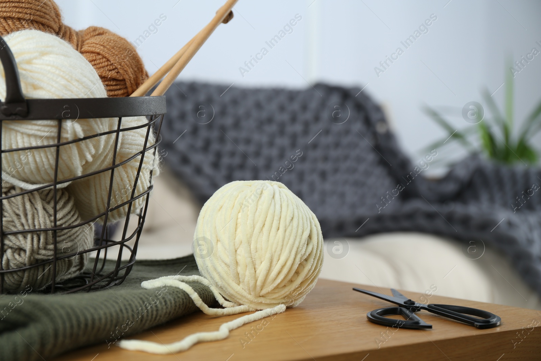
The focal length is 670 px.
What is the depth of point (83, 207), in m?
0.528
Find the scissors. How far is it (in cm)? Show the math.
Pixel: (433, 308)
Endpoints: (353, 289), (500, 320)
Size in the image = √((500 − 353)² + (320 − 289)²) = 150 px
True size ≈ 11.9 cm
Distance = focal length × true size / size in the image = 670 × 11.9 / 150 = 53.2 cm
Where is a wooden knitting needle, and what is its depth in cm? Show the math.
Pixel: (170, 64)
Endpoints: (130, 95), (231, 11)
Size in the image = √((231 − 130)² + (95 − 11)²) = 131 px
True size ≈ 10.6 cm
Distance = focal length × true size / size in the image = 670 × 10.6 / 131 = 54.2 cm
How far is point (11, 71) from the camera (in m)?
0.443
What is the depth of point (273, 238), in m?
0.504
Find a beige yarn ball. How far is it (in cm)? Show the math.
Pixel: (247, 257)
Endpoints: (156, 353), (301, 200)
Size in the image = √((301 − 156)² + (353 − 200)²) = 211 px
True size ≈ 16.2 cm
Distance = focal length × true size / size in the image = 670 × 16.2 / 211 = 51.4 cm
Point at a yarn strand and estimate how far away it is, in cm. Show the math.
Pixel: (200, 336)
Endpoints: (121, 347), (284, 310)
Size in the image = √((284 − 121)² + (347 − 310)²) = 167 px
True size ≈ 11.2 cm
Distance = focal length × true size / size in the image = 670 × 11.2 / 167 = 44.9 cm
